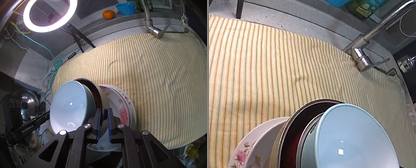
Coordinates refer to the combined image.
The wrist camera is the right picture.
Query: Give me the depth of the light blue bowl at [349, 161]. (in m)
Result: 0.146m
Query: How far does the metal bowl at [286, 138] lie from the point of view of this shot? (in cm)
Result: 12.7cm
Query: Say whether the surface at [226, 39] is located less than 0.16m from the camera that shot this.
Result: no
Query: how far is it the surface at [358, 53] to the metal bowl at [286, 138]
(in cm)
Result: 41.7cm
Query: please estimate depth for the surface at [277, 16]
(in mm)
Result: 482mm
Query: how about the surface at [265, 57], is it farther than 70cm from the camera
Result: no
